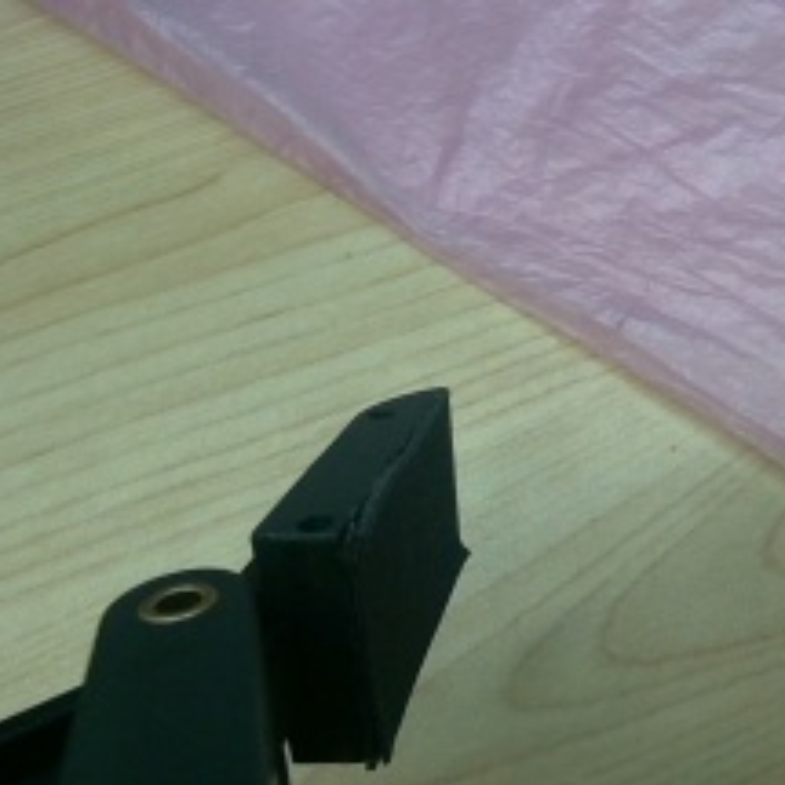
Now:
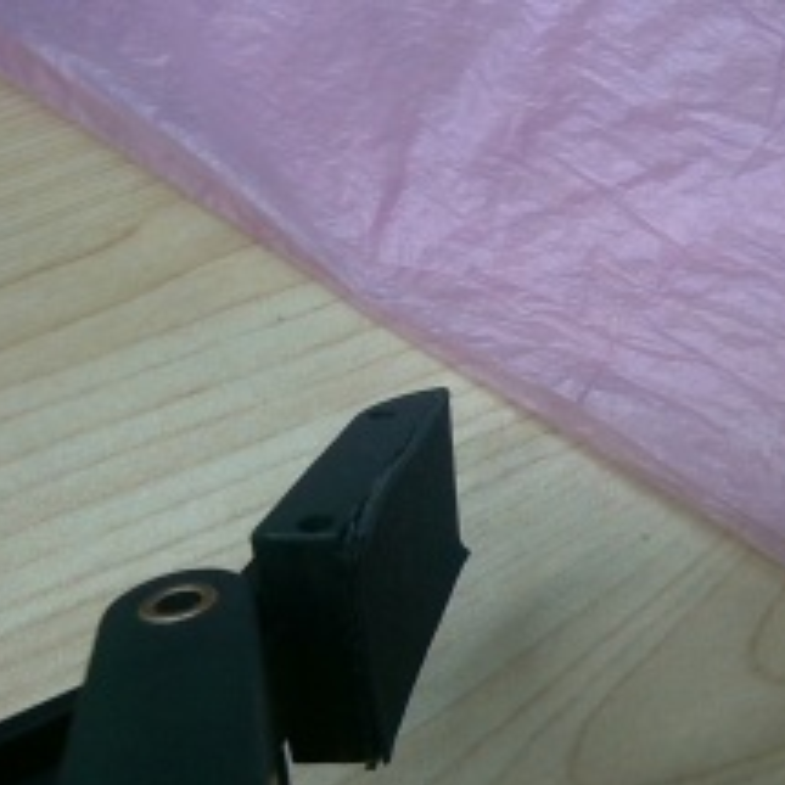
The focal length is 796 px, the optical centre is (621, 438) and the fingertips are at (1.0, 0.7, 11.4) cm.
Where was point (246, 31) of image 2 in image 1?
[320, 6]
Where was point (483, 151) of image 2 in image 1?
[534, 114]
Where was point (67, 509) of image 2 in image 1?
[157, 410]
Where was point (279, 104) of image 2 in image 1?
[349, 70]
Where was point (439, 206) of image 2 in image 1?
[494, 161]
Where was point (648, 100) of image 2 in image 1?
[685, 73]
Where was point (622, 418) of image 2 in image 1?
[656, 343]
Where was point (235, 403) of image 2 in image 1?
[306, 326]
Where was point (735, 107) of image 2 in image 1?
[765, 80]
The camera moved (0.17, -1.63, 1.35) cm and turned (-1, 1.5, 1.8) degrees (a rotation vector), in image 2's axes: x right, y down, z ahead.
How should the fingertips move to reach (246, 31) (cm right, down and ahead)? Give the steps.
In image 1: (320, 6)
Lens distortion: small
Without the rotation = (320, 6) rotated by (1, -1.5, -1.8) degrees = (279, -7)
Disparity in y = -7 - 31 = -38 px
Pixels from centre = -7 - 438 = -445 px
Depth = (focal length * move down - pixels from centre * move ahead) / disparity = (796 * (-1.63) - (-445) * 1.35) / (-38) = (-1297.48 - (-600.75)) / (-38) = -696.73 / (-38) = 18.3 cm
Right of the camera ~ -8.8 cm
Down from the camera ~ -9.4 cm
Offset = (right, down, depth) - fingertips = (-8.8, -9.4, 18.3) - (1.0, 0.7, 11.4) = (-9.8, -10.1, 6.9) cm
Would the fingertips close on that exact spot? no
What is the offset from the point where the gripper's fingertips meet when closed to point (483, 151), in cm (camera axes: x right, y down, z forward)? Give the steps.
In image 1: (534, 114)
Lens distortion: small
Without the rotation = (534, 114) rotated by (1, -1.5, -1.8) degrees = (502, 100)
Disparity in y = 100 - 151 = -51 px
Pixels from centre = 100 - 438 = -338 px
Depth = (focal length * move down - pixels from centre * move ahead) / disparity = (796 * (-1.63) - (-338) * 1.35) / (-51) = (-1297.48 - (-456.3)) / (-51) = -841.18 / (-51) = 16.5 cm
Right of the camera = (x - centre x) * depth / focal length = (483 - 621) * 16.5 / 796 = -2.9 cm
Down from the camera = (y - centre y) * depth / focal length = (151 - 438) * 16.5 / 796 = -5.9 cm
Offset = (right, down, depth) - fingertips = (-2.9, -5.9, 16.5) - (1.0, 0.7, 11.4) = (-3.9, -6.6, 5.1) cm
Would the fingertips close on that exact spot? no
